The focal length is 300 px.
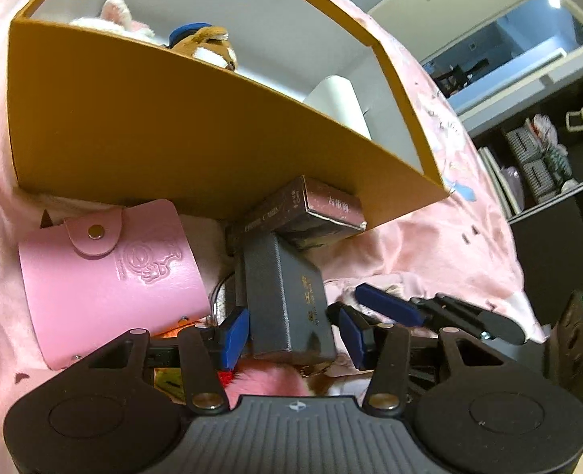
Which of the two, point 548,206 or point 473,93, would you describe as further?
point 473,93

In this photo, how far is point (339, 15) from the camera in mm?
258

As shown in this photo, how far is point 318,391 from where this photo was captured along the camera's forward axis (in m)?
0.228

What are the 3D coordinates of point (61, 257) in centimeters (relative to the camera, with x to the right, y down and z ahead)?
(-12.4, 1.0, 12.7)

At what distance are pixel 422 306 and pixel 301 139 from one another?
0.152 metres

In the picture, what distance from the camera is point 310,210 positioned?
164 millimetres

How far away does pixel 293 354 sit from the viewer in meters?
0.142

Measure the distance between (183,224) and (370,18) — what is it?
1.397m

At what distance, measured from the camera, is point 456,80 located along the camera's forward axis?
3.651 m

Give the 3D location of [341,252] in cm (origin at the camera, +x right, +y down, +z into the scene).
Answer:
(4.7, 1.4, 28.0)

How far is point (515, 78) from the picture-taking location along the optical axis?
2106 mm

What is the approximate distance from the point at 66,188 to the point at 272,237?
12.7cm

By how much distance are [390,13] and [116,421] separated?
253.1 cm

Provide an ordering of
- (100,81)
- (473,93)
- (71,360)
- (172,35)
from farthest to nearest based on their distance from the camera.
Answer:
(473,93) > (172,35) > (71,360) > (100,81)

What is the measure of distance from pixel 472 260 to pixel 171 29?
404mm

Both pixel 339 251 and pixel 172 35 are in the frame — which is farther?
pixel 339 251

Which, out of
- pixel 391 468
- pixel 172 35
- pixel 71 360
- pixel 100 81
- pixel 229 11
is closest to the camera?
pixel 391 468

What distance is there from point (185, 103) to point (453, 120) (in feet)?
2.582

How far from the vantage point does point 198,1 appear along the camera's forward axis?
0.706ft

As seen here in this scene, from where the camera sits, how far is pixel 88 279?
131mm

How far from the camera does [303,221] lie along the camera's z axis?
0.566ft

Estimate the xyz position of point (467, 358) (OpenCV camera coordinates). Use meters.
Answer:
(0.054, 0.037, 0.076)

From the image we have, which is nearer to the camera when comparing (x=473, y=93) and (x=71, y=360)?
(x=71, y=360)
